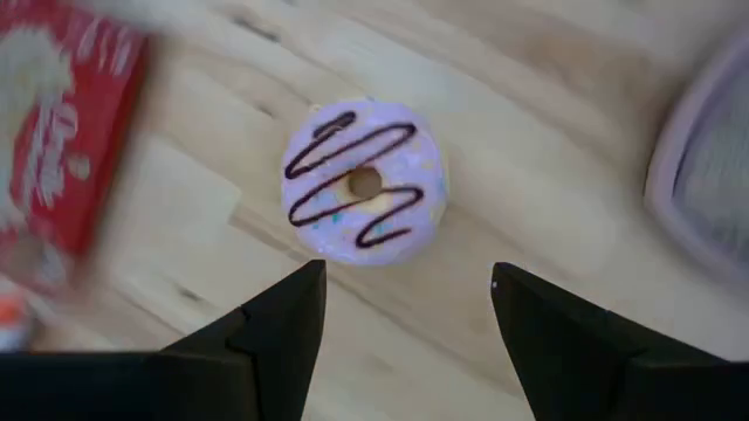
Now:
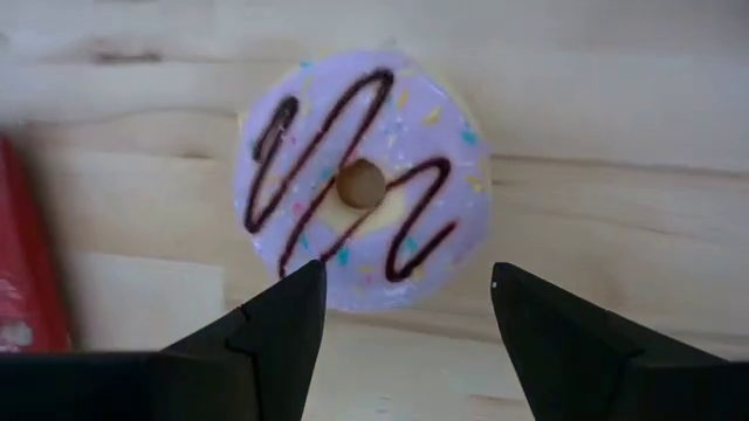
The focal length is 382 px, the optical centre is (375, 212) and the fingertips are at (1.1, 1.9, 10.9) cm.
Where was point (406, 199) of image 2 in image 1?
[390, 203]
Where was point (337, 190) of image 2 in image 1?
[349, 178]
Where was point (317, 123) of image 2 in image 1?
[361, 134]
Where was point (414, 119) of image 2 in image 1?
[416, 160]
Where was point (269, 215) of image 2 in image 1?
[305, 173]
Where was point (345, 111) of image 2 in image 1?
[380, 136]
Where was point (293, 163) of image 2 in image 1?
[335, 149]
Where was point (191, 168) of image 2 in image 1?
[259, 118]
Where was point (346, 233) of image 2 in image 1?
[344, 205]
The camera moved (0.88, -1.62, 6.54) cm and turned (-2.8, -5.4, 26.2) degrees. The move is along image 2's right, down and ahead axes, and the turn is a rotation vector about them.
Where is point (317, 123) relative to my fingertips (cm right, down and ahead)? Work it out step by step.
In image 1: (361, 134)
Lens distortion: small
With the camera's turn undone = (361, 134) rotated by (2.8, 5.4, -26.2) degrees = (358, 122)
Parallax in x = 358 - 317 = 41 px
Pixels from centre = 358 - 375 = -17 px
Depth = (focal length * move right - pixels from centre * move ahead) / parallax = (382 * 0.88 - (-17) * 6.54) / 41 = (336.16 - (-111.18)) / 41 = 447.34 / 41 = 10.9 cm
Right of the camera = (x - centre x) * depth / focal length = (317 - 375) * 10.9 / 382 = -1.7 cm
Down from the camera = (y - centre y) * depth / focal length = (123 - 212) * 10.9 / 382 = -2.5 cm
Offset = (right, down, depth) - fingertips = (-1.7, -2.5, 10.9) - (1.1, 1.9, 10.9) = (-2.8, -4.4, 0.0) cm
Would the fingertips close on that exact spot? no
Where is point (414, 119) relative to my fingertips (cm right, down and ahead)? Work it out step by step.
In image 1: (416, 160)
Lens distortion: small
With the camera's turn undone = (416, 160) rotated by (2.8, 5.4, -26.2) degrees = (420, 120)
Parallax in x = 420 - 414 = 6 px, too small to triangulate
Estimated depth: about 10.5 cm
Right of the camera = (x - centre x) * depth / focal length = (414 - 375) * 10.5 / 382 = 1.1 cm
Down from the camera = (y - centre y) * depth / focal length = (119 - 212) * 10.5 / 382 = -2.6 cm
Offset = (right, down, depth) - fingertips = (1.1, -2.6, 10.5) - (1.1, 1.9, 10.9) = (0.0, -4.5, -0.4) cm
Would the fingertips close on that exact spot? no
